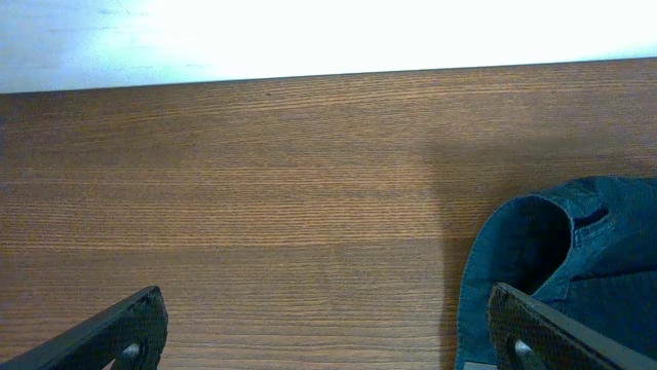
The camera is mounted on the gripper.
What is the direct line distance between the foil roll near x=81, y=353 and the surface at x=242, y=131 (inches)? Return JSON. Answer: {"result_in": null}
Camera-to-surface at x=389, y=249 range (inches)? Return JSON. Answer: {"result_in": 10.5}
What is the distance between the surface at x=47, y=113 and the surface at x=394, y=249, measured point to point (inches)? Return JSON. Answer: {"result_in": 13.1}
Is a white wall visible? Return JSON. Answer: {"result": true}
